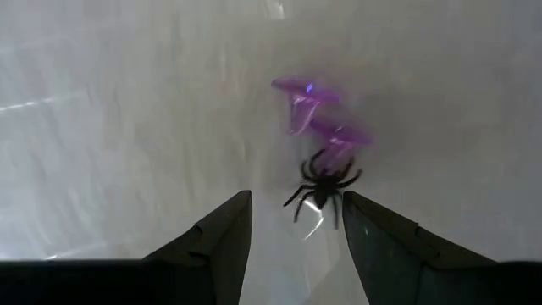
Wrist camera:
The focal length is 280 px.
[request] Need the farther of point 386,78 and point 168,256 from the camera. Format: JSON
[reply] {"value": "point 386,78"}
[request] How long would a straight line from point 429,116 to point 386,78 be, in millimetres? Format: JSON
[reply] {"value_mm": 25}
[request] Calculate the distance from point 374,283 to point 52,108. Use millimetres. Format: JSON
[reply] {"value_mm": 128}
